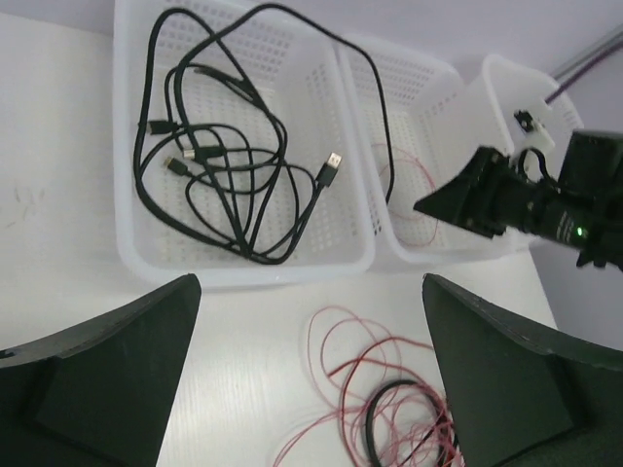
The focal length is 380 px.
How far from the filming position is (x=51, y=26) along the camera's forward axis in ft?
1.463

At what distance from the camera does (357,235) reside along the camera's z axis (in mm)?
451

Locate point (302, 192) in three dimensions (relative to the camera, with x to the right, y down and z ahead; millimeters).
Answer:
(-16, -66, 530)

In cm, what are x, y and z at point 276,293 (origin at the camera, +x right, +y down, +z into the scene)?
(-4.5, 6.6, 47.3)

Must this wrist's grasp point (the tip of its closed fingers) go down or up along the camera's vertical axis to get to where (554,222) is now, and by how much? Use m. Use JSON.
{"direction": "up", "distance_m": 0.035}

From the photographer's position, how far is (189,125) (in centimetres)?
44.6

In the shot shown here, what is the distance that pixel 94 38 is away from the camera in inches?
18.42

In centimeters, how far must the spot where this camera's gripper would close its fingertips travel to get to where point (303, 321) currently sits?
33.8

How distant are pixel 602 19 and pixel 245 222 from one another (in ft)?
2.276

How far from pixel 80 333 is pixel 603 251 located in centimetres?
40.7

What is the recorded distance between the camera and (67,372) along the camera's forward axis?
0.072 m

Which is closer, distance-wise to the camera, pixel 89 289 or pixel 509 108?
pixel 89 289

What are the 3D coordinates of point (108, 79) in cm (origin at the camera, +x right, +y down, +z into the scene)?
(-24.9, -19.5, 45.9)

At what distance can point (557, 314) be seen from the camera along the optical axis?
2.561 ft

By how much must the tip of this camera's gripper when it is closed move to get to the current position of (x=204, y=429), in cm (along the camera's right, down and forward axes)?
(-10.9, 17.6, 23.6)

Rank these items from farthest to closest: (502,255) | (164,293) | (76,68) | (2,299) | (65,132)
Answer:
(502,255)
(76,68)
(65,132)
(2,299)
(164,293)

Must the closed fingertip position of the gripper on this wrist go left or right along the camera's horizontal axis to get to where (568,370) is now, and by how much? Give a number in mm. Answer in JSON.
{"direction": "right", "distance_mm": 46}

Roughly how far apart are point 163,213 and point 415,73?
49.1 cm

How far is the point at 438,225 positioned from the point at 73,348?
0.633 m

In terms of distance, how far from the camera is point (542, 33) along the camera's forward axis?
2.109ft

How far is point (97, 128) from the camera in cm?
43.3

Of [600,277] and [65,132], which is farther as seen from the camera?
[600,277]

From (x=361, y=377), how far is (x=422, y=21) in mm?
518

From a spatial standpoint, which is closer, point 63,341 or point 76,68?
point 63,341

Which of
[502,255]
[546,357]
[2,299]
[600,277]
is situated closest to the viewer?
[546,357]

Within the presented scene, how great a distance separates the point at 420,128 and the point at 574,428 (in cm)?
70.0

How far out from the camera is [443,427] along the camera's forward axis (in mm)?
519
